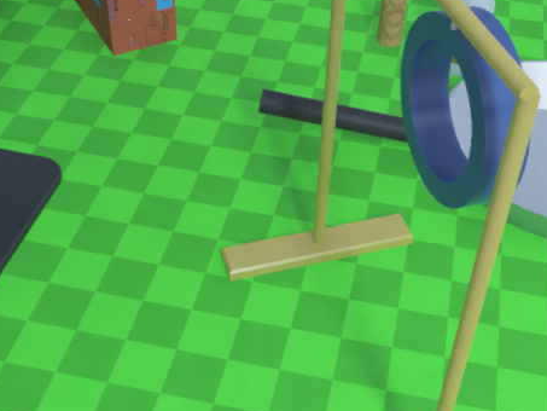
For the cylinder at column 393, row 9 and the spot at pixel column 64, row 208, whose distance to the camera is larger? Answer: cylinder at column 393, row 9
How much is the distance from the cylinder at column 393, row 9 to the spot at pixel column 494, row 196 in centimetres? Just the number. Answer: 57.2
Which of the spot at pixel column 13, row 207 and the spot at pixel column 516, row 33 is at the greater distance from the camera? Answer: spot at pixel column 516, row 33
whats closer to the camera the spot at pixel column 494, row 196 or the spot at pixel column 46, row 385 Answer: spot at pixel column 494, row 196
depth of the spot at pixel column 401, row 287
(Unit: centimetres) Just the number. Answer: 71.5
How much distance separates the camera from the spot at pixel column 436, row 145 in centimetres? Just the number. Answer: 49.5
